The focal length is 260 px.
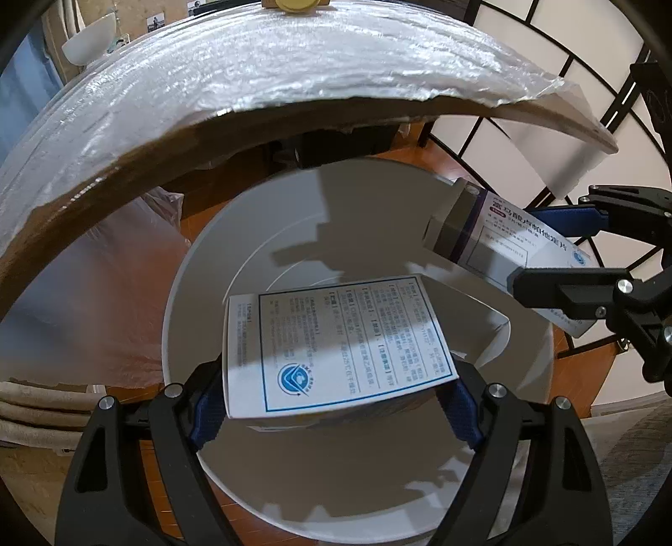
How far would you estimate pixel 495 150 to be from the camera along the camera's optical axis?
88.3cm

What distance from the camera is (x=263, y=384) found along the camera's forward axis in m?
0.065

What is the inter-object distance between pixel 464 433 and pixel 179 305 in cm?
14.6

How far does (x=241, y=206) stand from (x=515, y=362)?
0.221 metres

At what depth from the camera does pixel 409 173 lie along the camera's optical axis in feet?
0.567

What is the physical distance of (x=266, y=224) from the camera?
0.167 metres

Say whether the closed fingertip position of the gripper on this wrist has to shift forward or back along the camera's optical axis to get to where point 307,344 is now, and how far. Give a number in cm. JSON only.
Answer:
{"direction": "back", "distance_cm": 5.7}

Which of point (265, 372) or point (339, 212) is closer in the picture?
point (265, 372)

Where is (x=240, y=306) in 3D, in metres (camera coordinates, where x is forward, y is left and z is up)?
(0.080, 0.031, -0.010)

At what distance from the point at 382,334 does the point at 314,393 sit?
0.091 ft

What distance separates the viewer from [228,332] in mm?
75

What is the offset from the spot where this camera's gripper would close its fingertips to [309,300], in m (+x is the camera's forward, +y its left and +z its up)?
(-0.047, 0.008, 0.027)

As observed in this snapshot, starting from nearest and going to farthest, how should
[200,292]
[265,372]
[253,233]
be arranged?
[265,372] < [200,292] < [253,233]

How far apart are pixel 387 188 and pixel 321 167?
51 mm

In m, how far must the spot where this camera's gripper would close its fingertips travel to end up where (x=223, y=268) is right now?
0.084

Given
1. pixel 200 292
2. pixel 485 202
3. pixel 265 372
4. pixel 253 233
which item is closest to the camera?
pixel 265 372

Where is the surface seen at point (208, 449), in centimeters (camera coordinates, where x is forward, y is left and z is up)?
(8.3, 5.4, -7.5)

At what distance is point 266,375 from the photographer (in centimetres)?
6.7

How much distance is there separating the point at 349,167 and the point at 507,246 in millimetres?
123

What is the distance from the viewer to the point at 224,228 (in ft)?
0.494

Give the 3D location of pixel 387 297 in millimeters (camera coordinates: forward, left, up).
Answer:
(87, -18, -8)

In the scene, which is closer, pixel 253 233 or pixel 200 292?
pixel 200 292

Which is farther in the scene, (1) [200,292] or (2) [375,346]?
(1) [200,292]

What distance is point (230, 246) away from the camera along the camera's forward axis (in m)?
0.157

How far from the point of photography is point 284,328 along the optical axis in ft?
0.251

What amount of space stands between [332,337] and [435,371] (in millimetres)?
34

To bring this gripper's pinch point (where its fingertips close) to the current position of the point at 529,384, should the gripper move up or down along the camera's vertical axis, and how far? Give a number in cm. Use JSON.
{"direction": "down", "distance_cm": 4.4}
